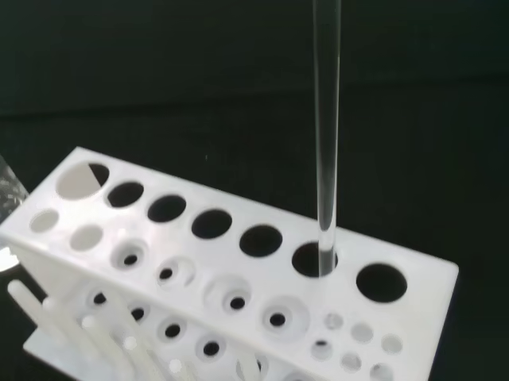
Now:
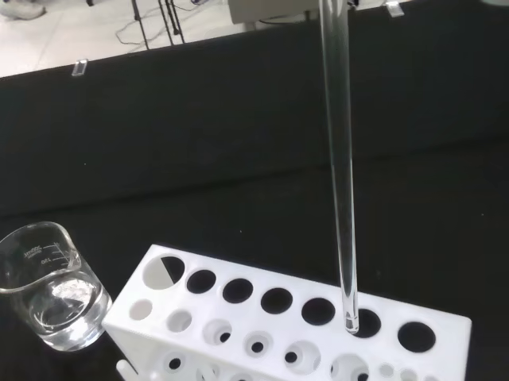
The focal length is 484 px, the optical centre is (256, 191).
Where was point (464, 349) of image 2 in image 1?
[444, 304]
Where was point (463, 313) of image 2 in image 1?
hidden
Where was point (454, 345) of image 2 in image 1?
[431, 298]
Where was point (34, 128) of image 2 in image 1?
[5, 33]
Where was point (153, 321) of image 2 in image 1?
[56, 235]
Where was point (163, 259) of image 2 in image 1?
[92, 167]
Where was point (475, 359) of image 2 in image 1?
[464, 326]
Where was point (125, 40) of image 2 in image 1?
out of view
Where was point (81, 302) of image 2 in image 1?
out of view
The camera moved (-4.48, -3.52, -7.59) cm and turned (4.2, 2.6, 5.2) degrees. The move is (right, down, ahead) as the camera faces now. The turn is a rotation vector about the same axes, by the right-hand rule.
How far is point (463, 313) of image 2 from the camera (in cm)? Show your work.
Match in image 1: hidden, so can't triangulate
Depth ≈ 38.8 cm
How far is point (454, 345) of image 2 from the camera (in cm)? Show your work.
Match in image 1: (431, 298)
Lens distortion: small
With the camera's turn undone = (431, 298) rotated by (-4.2, -2.6, -5.2) degrees = (420, 318)
Shift in x = 420 − 454 = -34 px
Pixels from centre = 420 − 256 = 164 px
Depth = (focal length × move right − pixels from centre × move ahead) ÷ shift = (484 × (-4.48) − 164 × (-7.59)) ÷ (-34) = (-2168.32 − (-1244.76)) ÷ (-34) = -923.56 ÷ (-34) = 27.2 cm
